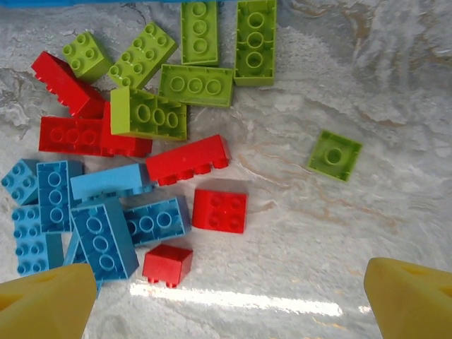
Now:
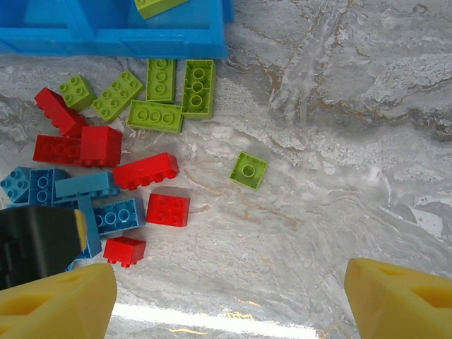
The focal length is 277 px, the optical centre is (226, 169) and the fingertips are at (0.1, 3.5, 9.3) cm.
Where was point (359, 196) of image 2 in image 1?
out of view
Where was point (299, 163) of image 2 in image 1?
[399, 142]
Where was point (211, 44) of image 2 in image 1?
out of view
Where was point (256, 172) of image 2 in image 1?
[346, 158]
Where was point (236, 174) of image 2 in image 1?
[317, 162]
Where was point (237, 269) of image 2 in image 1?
[315, 283]
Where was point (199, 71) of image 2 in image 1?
[256, 17]
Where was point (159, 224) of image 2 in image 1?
[212, 230]
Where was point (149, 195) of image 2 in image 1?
[194, 192]
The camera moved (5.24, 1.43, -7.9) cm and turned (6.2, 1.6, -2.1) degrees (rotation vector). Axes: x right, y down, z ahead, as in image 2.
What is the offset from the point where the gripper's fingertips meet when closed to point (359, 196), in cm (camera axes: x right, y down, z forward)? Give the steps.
Match in image 1: out of view, so can't triangulate
Depth: about 29.0 cm
Right of the camera = (x - centre x) * depth / focal length = (359 - 226) * 29.0 / 277 = 13.9 cm
Down from the camera = (y - centre y) * depth / focal length = (196 - 169) * 29.0 / 277 = 2.8 cm
From the fingertips = (right, down, depth) - fingertips = (13.9, 2.8, 29.0) - (0.1, 3.5, 9.3) = (13.8, -0.7, 19.7) cm
Between the fingers? no
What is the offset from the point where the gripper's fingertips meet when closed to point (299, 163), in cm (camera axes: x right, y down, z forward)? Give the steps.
Match in image 1: (399, 142)
Lens distortion: small
Corrected for the turn = (399, 142) rotated by (-6.2, -1.6, 2.1) degrees = (388, 178)
Shift in x = 388 - 299 = 89 px
Pixels from centre = 388 - 226 = 162 px
Depth = (focal length * move right - pixels from centre * move ahead) / shift = (277 * 5.24 - 162 * (-7.9)) / 89 = (1451.48 - (-1279.8)) / 89 = 2731.28 / 89 = 30.7 cm
Right of the camera = (x - centre x) * depth / focal length = (299 - 226) * 30.7 / 277 = 8.1 cm
Down from the camera = (y - centre y) * depth / focal length = (163 - 169) * 30.7 / 277 = -0.7 cm
From the fingertips = (right, down, depth) - fingertips = (8.1, -0.7, 30.7) - (0.1, 3.5, 9.3) = (8.0, -4.2, 21.4) cm
Between the fingers? no
